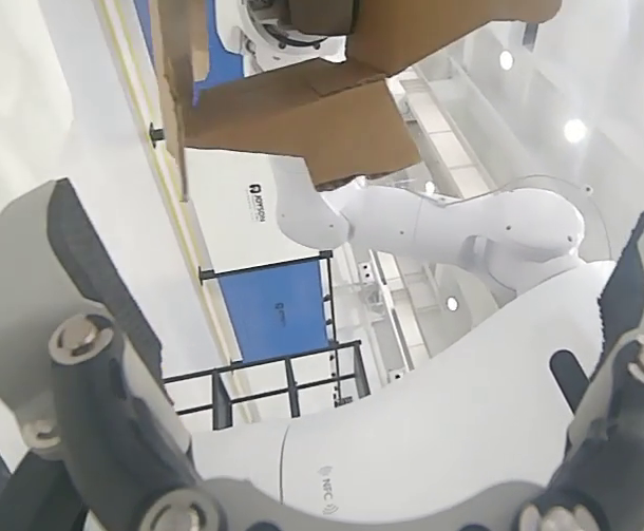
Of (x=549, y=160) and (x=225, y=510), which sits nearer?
(x=225, y=510)

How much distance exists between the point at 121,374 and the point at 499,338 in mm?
442

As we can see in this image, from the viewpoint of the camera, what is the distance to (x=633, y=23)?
393.0 centimetres

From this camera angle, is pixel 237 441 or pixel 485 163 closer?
pixel 237 441

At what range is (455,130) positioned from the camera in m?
6.071

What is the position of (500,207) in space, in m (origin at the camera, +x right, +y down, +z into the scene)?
(0.216, -0.069, 0.592)

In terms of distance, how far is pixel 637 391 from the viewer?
7.2 cm

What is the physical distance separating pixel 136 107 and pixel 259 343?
2.690 m

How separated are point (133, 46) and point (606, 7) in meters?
4.072

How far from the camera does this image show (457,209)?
2.032 feet

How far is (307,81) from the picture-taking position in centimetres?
18.2

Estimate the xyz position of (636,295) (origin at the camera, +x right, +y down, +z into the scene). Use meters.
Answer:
(0.062, 0.006, 0.095)

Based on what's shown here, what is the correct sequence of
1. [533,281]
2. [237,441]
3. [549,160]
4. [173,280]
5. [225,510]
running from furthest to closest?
[549,160], [173,280], [533,281], [237,441], [225,510]

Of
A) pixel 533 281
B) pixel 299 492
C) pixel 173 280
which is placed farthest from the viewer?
pixel 173 280

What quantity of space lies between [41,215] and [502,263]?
0.581 m

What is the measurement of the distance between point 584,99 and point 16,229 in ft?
18.294

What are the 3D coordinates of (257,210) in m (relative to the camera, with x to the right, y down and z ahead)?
(-0.498, -0.425, 3.951)

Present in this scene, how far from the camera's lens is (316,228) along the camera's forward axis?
0.628 m

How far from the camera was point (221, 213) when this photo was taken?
392.9cm

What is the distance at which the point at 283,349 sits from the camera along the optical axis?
17.057 ft

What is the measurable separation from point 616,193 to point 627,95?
1.006 metres

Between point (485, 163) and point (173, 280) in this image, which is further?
point (485, 163)

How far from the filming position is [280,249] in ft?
14.101
